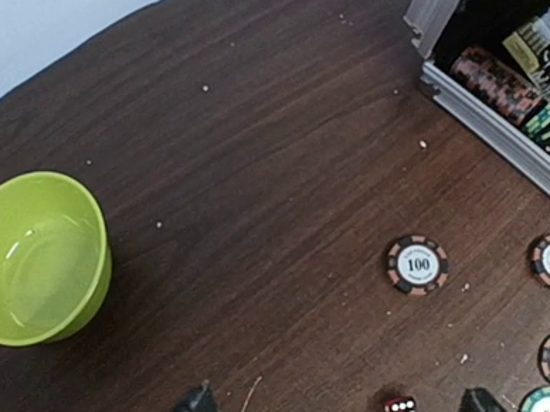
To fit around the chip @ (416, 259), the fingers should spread 4 centimetres.
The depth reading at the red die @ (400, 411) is 24 centimetres.
